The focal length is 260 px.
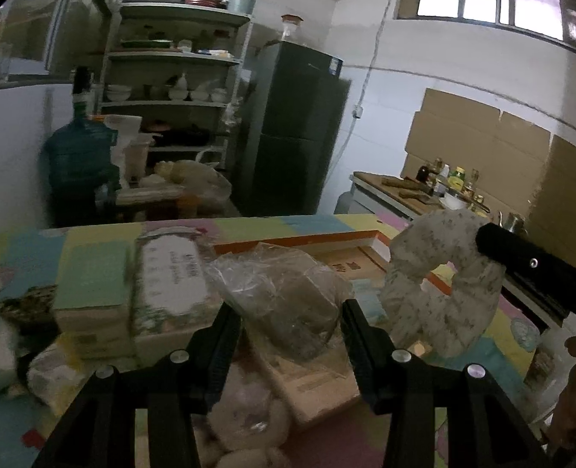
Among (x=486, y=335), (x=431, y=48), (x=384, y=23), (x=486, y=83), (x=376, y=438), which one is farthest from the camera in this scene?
(x=384, y=23)

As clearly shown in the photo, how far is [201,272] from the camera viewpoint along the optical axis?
0.225m

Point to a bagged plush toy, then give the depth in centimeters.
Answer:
(243, 431), 13.4 centimeters

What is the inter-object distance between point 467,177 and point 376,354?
157.6cm

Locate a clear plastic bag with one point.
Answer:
(290, 302)

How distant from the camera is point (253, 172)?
1.938 meters

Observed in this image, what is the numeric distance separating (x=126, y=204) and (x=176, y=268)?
2.565 ft

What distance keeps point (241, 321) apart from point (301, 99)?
197.8 centimetres

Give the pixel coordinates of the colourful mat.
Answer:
(94, 238)

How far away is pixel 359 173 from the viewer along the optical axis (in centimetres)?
130.3

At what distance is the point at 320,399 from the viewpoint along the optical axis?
19.1 centimetres

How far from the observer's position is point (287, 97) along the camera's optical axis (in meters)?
1.722

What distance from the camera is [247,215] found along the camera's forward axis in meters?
2.105

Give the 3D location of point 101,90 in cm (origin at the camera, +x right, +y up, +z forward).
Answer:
(-122.0, 93.6, 119.0)

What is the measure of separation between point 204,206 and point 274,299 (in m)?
1.003

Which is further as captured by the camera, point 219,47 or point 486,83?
point 219,47

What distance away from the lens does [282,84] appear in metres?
1.648

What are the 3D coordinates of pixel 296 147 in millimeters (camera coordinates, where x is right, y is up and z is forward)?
(69, 687, 1994)

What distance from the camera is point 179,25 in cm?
143.1

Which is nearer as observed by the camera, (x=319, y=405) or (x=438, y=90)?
(x=319, y=405)
